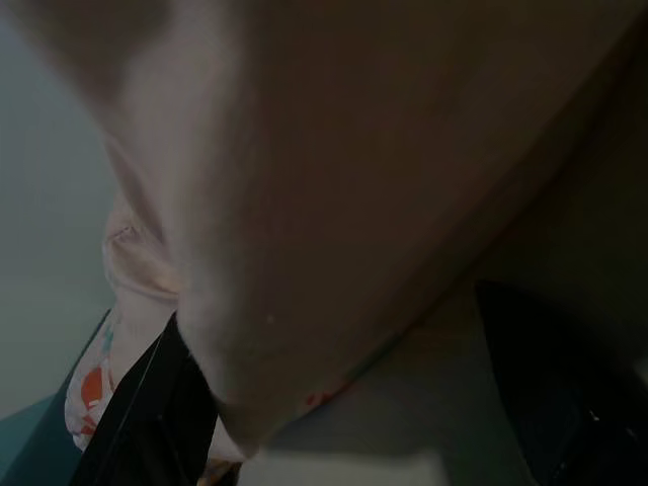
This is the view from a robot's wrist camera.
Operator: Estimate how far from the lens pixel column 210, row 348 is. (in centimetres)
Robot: 7.2
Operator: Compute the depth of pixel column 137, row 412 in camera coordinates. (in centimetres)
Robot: 6.9
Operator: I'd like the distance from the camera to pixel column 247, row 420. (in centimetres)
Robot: 8.9
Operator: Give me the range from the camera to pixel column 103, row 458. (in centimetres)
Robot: 6.4
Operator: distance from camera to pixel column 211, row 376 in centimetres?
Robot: 7.6
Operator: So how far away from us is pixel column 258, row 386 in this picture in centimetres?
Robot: 7.9
